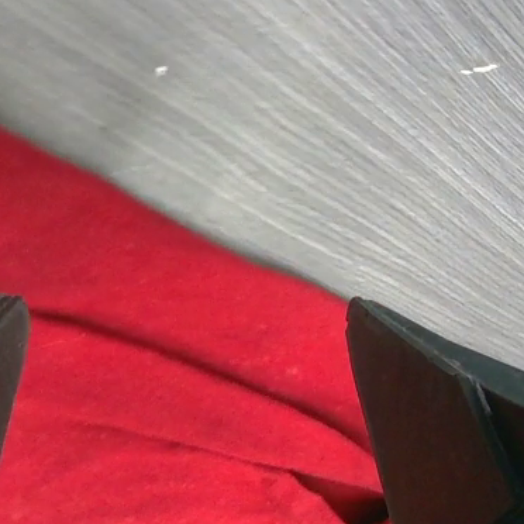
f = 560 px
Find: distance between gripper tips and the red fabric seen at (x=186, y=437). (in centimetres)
12.9 centimetres.
